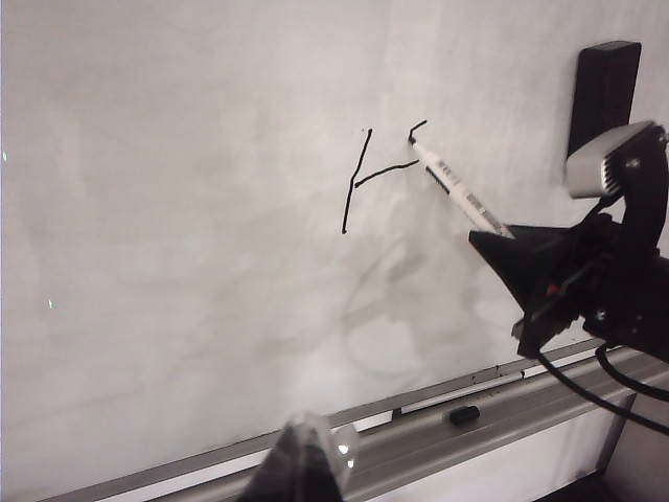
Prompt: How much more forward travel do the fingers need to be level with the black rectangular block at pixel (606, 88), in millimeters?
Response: 299 mm

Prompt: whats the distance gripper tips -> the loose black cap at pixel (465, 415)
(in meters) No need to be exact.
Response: 0.38 m

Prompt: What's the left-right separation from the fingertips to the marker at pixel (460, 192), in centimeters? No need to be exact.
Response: right 10 cm

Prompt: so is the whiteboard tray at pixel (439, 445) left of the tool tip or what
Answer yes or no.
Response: no

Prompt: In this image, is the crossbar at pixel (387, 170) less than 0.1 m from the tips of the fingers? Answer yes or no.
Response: no

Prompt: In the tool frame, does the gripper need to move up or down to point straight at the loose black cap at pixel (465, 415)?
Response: down

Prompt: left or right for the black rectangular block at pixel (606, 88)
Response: right

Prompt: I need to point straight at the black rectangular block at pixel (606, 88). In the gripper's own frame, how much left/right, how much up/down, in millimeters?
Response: right 242 mm, then up 114 mm

